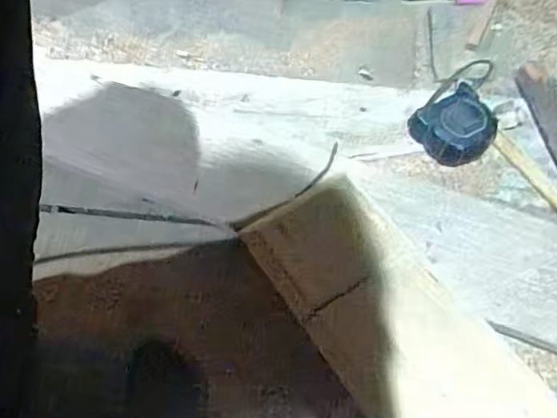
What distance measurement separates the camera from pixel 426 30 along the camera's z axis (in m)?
0.646

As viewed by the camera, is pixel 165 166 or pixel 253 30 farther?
pixel 253 30

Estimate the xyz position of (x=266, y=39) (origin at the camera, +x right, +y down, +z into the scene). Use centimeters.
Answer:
(-1.3, -19.4, 65.5)

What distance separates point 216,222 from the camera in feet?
1.748

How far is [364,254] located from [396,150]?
0.172 metres

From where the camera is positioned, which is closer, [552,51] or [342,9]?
[552,51]

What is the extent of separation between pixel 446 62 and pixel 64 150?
41.2 cm

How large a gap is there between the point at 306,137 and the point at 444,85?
6.52 inches

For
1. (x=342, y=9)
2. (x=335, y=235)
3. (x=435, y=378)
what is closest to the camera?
(x=435, y=378)

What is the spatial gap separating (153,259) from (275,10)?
33.8 centimetres

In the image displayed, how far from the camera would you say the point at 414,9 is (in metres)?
0.661

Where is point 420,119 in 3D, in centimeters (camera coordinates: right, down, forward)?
(13.5, -8.5, 54.6)

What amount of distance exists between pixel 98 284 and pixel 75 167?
12.3 centimetres

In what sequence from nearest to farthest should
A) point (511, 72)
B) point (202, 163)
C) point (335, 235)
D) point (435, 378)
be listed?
point (435, 378) < point (335, 235) < point (202, 163) < point (511, 72)

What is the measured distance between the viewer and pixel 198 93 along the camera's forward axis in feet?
1.990

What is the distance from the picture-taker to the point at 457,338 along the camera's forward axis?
38.5cm

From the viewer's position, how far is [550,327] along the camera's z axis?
457 mm

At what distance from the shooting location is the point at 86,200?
0.554 meters

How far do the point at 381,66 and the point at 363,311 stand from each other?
1.030 feet

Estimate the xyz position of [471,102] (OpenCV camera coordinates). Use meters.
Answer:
(0.182, -0.100, 0.539)

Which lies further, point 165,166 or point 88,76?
point 88,76

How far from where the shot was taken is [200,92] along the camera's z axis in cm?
60.7

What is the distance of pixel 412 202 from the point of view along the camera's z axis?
0.514 m
